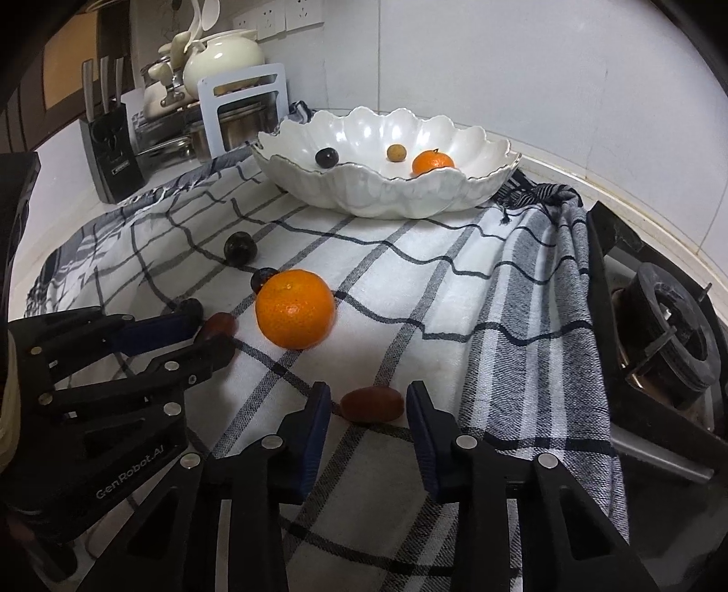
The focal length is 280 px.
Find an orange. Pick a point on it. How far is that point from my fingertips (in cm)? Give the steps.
Where the fingertips would meet: pixel (370, 390), depth ≈ 12.9 cm
Orange: pixel (294, 305), depth ≈ 13.7 cm
Ahead = object depth - fingertip depth = 13.7 - 12.9 = 0.8 cm
Right of the fingertips ≈ -3.8 cm
Down from the fingertips ≈ -4.0 cm
Total distance = sqrt(ahead^2 + right^2 + down^2) = sqrt(0.8^2 + (-3.8)^2 + (-4.0)^2) = 5.6 cm
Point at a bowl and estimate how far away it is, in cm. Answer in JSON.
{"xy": [367, 186], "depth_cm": 17.8}
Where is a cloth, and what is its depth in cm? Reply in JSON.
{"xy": [471, 305], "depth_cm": 17.7}
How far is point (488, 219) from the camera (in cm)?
24.8
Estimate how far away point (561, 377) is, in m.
0.112
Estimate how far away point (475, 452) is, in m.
0.070
